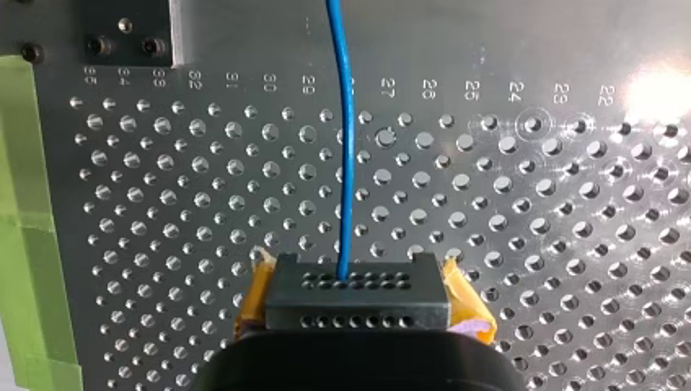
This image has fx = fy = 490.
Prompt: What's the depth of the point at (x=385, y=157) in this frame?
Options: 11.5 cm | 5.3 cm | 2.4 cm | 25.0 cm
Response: 25.0 cm

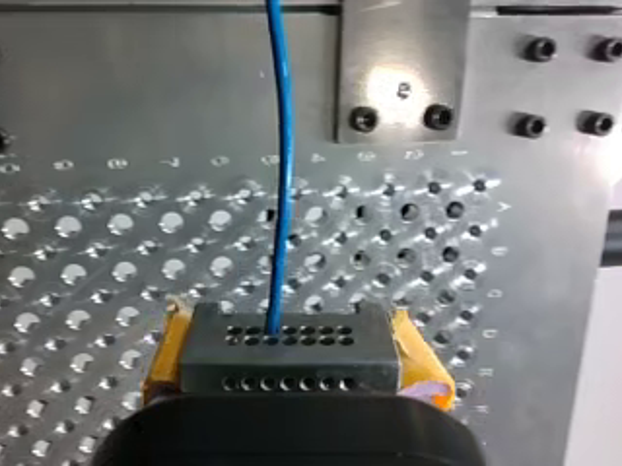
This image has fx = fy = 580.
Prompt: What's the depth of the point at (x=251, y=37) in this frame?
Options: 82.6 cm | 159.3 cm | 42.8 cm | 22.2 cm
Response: 22.2 cm

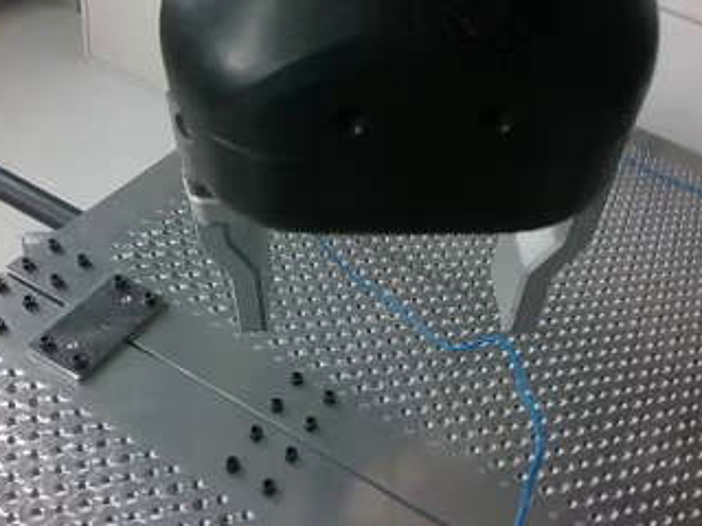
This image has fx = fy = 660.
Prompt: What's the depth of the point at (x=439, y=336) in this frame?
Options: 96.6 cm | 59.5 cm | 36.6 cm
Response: 59.5 cm

